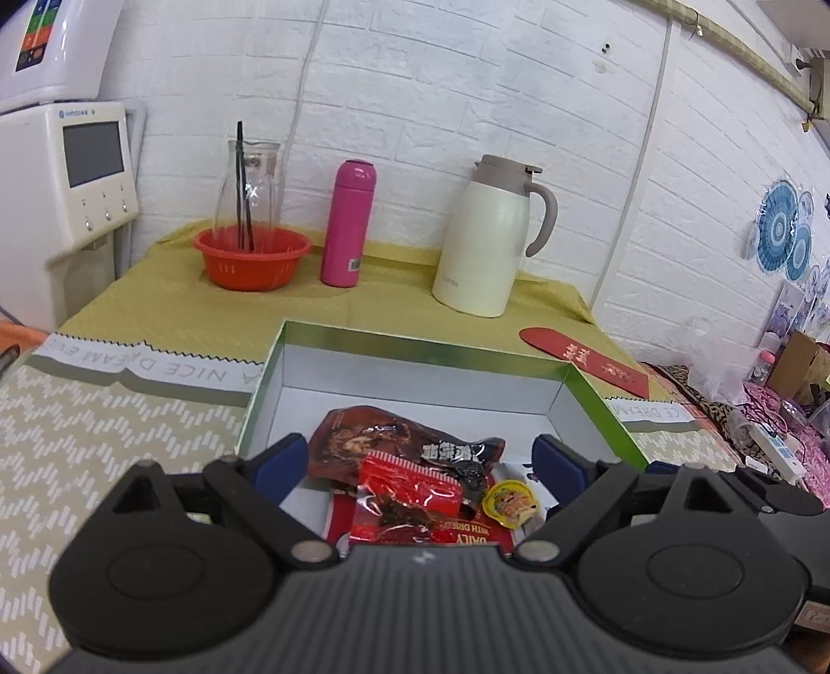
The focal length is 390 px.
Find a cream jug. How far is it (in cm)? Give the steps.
Location: (485, 239)
Edge pixels: (450, 220), (535, 254)
Span in the image = sqrt((535 - 450)^2 + (254 - 220)^2) = 92 px
Actual span: about 14.8 cm
Depth = focal length * actual span / span in the image = 390 * 14.8 / 92 = 62.7 cm
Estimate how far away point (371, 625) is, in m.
0.043
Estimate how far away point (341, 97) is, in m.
0.533
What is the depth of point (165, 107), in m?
0.462
